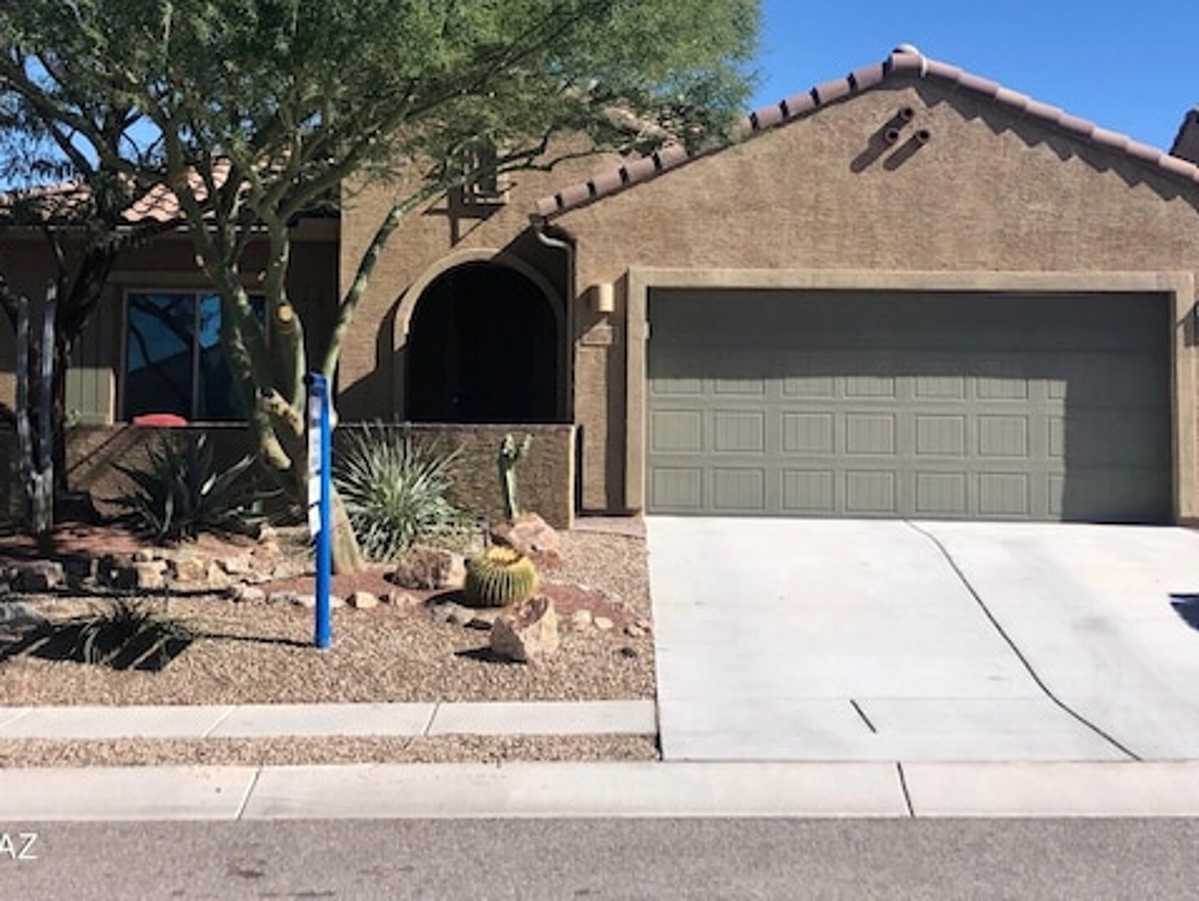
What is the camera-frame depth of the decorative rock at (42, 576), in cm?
1084.4
